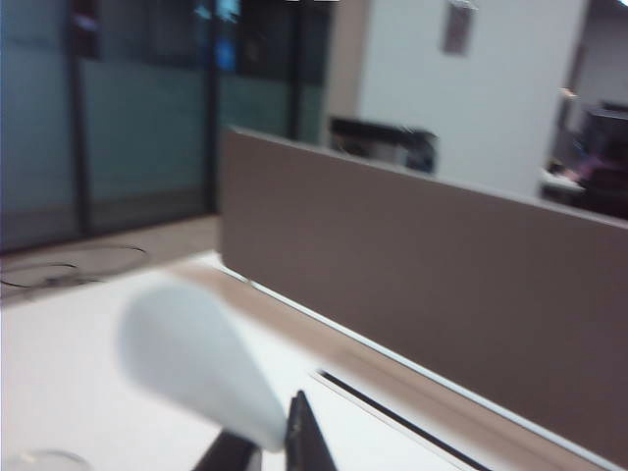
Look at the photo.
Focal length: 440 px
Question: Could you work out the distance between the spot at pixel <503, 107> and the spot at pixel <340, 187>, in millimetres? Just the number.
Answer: 1760

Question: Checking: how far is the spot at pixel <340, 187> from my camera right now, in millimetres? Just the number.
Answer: 810

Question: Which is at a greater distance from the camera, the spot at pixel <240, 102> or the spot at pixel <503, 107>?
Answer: spot at pixel <240, 102>

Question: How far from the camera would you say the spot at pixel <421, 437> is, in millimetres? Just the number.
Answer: 653

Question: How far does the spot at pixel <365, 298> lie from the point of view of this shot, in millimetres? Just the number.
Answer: 835

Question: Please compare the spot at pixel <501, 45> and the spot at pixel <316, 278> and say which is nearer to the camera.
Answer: spot at pixel <316, 278>

